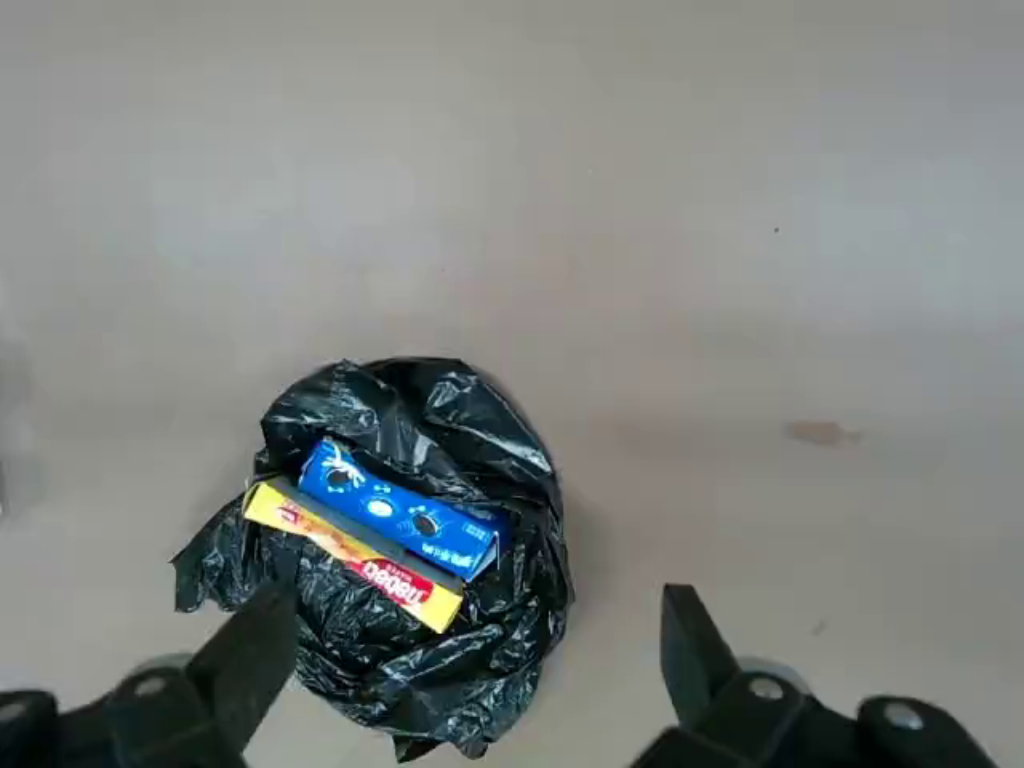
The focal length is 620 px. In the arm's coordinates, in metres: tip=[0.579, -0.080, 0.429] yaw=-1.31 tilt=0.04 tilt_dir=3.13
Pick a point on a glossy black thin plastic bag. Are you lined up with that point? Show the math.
Glossy black thin plastic bag: at (424, 423)
Where the gripper would land: (519, 369)
Error right in the image: about -0.077 m
Error up in the image: about -0.035 m
Image right, in the arm's axes = (cos(yaw), sin(yaw)) = (cos(-1.31), sin(-1.31)) = (0.258, -0.966)
Image up, in the arm's axes = (-sin(yaw), cos(yaw)) = (0.966, 0.258)
Move = error right * image right + error up * image up = -0.077 * (0.258, -0.966) + (-0.035) * (0.966, 0.258) = (-0.054, 0.065) m
New position = tip + move = (0.579, -0.080) + (-0.054, 0.065) = (0.525, -0.015) m
Distance to move = sqrt((-0.054)^2 + 0.065^2) = 0.085 m
Lined up (within 0.02 m)? 0.085 >= 0.02, so no
